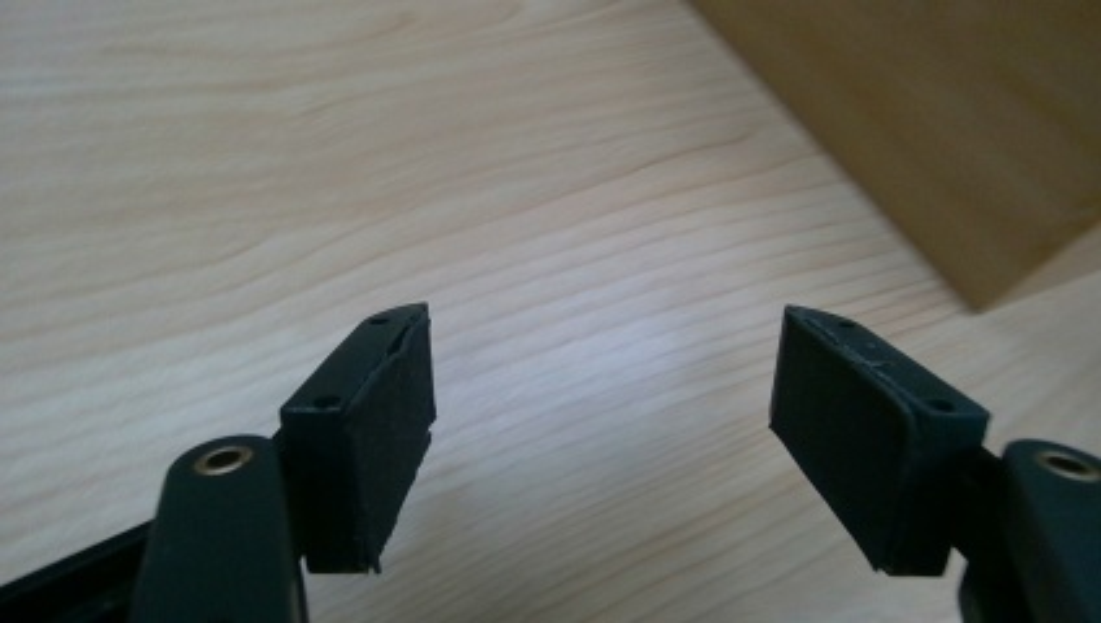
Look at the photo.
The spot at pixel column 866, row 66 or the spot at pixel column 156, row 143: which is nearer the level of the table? the spot at pixel column 156, row 143
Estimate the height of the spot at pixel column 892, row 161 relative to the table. 1.6 cm
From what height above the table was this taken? 12.2 cm
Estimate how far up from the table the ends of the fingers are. 2.4 cm
